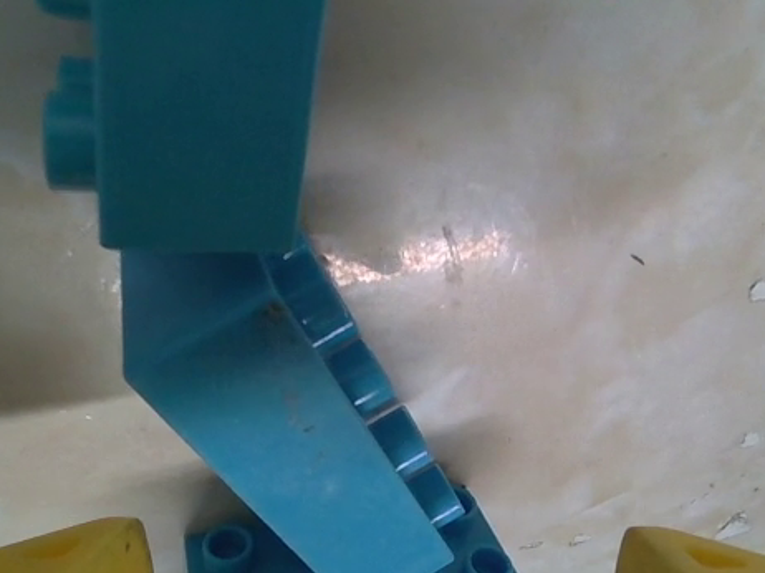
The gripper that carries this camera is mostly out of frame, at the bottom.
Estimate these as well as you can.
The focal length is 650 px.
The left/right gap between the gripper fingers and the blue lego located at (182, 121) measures 2 cm to the left.
